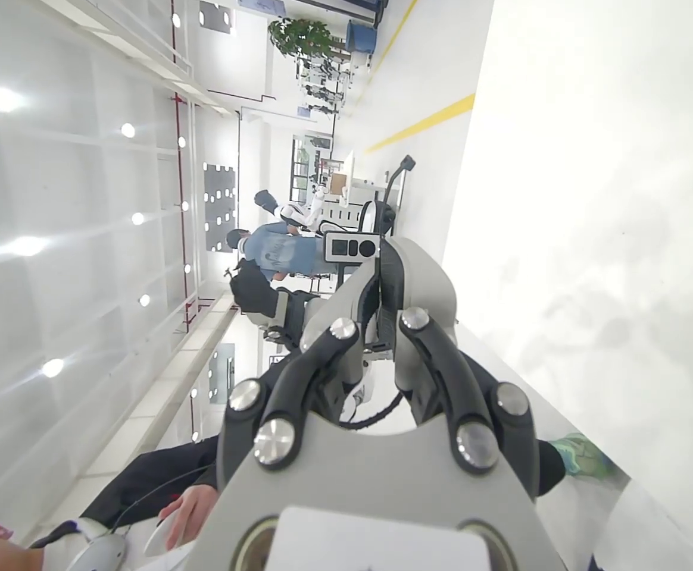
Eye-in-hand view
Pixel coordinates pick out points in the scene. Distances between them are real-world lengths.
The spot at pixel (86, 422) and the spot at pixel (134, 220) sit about 10.2 ft from each other.
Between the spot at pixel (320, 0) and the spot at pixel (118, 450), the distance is 25.3 ft.
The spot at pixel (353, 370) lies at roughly 0.3 ft from the camera.
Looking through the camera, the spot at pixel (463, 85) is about 5.2 ft away.
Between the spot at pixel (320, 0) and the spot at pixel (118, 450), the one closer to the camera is the spot at pixel (320, 0).
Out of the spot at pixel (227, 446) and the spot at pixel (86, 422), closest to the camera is the spot at pixel (227, 446).
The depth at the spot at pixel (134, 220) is 16.4 ft.
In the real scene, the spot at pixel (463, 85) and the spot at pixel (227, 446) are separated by 7.3 ft, point to point.
